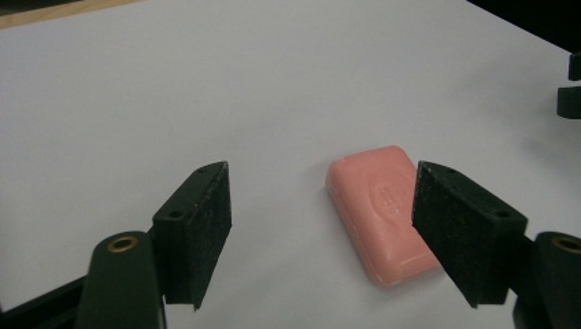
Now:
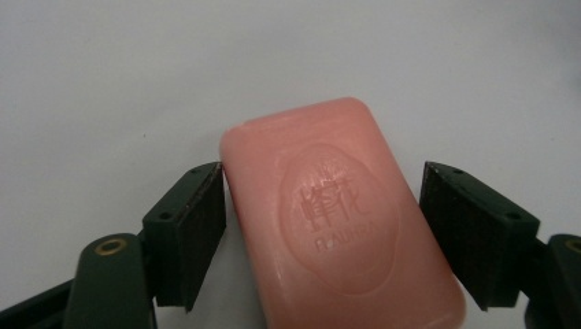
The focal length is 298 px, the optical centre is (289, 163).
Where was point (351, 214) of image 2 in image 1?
[404, 198]
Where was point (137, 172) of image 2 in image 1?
[273, 187]
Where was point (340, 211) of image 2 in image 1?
[399, 197]
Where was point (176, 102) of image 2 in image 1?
[288, 149]
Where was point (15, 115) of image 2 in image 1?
[198, 155]
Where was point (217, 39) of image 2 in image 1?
[304, 114]
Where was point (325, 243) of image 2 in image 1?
[394, 211]
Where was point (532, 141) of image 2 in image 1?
[495, 174]
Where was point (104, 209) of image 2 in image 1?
[259, 206]
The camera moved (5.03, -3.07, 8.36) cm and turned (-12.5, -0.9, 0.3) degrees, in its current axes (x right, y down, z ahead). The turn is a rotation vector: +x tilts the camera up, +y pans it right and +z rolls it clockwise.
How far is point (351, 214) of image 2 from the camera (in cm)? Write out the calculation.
Match in image 1: (404, 198)
Lens distortion: small
With the camera's turn undone = (404, 198) rotated by (12.5, 0.9, -0.3) degrees = (409, 132)
Shift in y = 132 - 214 = -82 px
Pixels from centre = 132 - 163 = -31 px
Depth = (focal length · move down - pixels from centre · move ahead) / shift = (298 · (-3.07) - (-31) · 8.36) / (-82) = (-914.86 - (-259.16)) / (-82) = -655.7 / (-82) = 8.0 cm
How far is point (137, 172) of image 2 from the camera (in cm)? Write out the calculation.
Match in image 1: (273, 187)
Lens distortion: small
With the camera's turn undone = (273, 187) rotated by (12.5, 0.9, -0.3) degrees = (278, 122)
Shift in x = 278 - 137 = 141 px
Pixels from centre = 278 - 289 = -11 px
Depth = (focal length · move right - pixels from centre · move ahead) / shift = (298 · 5.03 - (-11) · 8.36) / 141 = (1498.94 - (-91.96)) / 141 = 1590.9 / 141 = 11.3 cm
